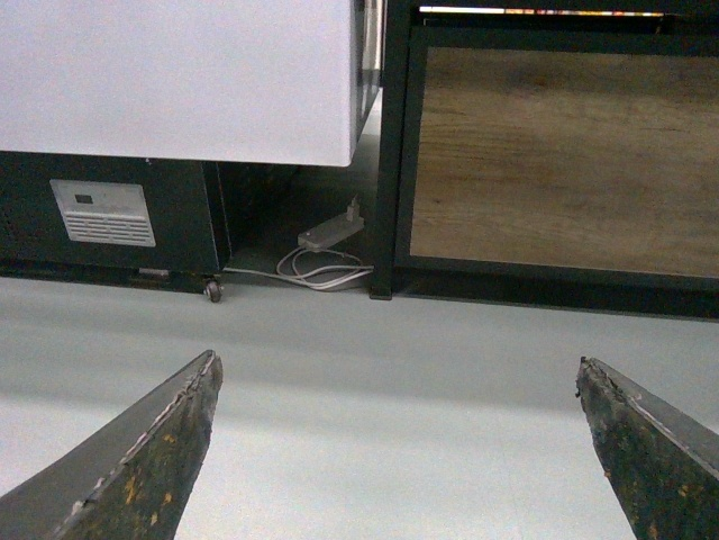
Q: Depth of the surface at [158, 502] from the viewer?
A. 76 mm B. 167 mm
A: A
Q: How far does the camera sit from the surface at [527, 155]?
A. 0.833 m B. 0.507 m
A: A
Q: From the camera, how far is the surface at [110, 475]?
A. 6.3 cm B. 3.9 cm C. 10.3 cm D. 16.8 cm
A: A
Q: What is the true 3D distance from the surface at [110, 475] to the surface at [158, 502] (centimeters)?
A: 1.6 cm
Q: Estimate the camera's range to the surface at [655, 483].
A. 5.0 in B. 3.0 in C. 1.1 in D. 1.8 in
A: B
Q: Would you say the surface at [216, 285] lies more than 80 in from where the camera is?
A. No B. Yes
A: A
